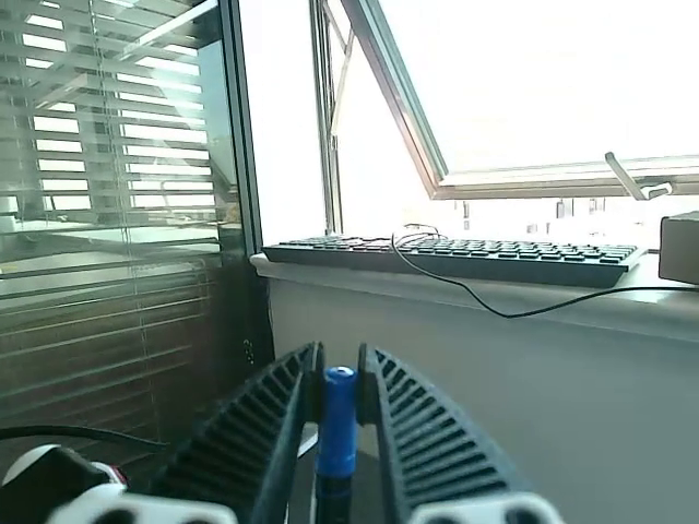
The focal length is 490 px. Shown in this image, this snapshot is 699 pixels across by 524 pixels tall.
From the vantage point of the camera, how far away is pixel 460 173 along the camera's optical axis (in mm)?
997

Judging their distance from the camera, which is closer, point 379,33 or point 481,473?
point 481,473

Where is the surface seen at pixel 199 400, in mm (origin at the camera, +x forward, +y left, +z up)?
(753, 248, -210)

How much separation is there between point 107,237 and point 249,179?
0.730 feet

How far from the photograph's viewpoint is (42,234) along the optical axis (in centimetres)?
61.0

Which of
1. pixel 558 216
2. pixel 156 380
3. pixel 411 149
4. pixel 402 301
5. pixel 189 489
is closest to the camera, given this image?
pixel 189 489

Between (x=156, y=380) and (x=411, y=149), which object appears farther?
(x=411, y=149)

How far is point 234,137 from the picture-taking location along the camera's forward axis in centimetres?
77.4

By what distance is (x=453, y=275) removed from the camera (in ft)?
1.633

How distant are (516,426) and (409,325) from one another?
0.514 ft

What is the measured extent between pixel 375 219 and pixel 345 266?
38.7cm

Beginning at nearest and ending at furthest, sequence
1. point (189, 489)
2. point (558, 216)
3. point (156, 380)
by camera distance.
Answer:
point (189, 489)
point (156, 380)
point (558, 216)

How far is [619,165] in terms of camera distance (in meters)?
0.748

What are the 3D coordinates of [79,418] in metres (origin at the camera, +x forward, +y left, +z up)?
(0.647, 0.370, -0.204)

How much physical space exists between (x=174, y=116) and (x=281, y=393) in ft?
2.348

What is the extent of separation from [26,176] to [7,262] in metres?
0.107

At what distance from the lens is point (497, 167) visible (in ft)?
3.047

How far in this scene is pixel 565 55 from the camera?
782 millimetres

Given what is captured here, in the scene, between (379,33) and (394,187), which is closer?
(379,33)

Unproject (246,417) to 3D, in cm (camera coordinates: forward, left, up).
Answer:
(9.7, 2.3, -3.0)

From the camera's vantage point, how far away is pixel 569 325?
44.6 centimetres

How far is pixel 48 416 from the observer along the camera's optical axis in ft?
2.040

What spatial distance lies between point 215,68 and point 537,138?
54.6cm
